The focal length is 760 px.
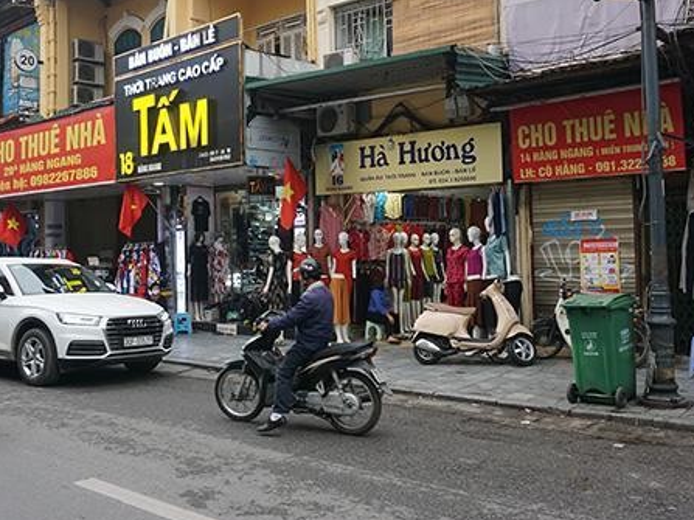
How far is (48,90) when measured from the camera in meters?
21.6

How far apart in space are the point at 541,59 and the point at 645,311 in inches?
160

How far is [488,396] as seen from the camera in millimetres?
9064

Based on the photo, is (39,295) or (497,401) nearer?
(497,401)

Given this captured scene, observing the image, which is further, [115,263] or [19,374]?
[115,263]

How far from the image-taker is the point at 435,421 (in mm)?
8177

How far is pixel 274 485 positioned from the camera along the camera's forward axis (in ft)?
19.2

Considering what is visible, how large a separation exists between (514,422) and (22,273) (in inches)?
295

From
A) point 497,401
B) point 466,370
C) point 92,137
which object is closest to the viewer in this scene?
point 497,401

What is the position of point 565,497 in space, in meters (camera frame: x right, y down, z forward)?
(1.58, 1.71, 5.53)

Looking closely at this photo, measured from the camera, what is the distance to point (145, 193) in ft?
57.4

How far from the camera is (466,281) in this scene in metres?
12.4

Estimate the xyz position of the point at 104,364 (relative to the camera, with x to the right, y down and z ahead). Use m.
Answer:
(-3.22, 1.38, 10.30)

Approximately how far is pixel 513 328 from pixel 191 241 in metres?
8.11

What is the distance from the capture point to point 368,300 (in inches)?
553

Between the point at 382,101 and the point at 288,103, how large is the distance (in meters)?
1.78

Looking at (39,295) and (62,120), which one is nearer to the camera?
(39,295)

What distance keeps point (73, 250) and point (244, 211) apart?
8093 millimetres

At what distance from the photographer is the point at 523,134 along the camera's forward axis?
11907 millimetres

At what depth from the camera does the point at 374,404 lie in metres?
7.41

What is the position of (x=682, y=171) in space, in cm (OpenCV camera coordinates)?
(484, -128, 1088)

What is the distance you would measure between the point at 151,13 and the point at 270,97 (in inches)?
329

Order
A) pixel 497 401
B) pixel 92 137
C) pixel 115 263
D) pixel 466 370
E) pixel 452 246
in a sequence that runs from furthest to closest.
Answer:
pixel 115 263 → pixel 92 137 → pixel 452 246 → pixel 466 370 → pixel 497 401
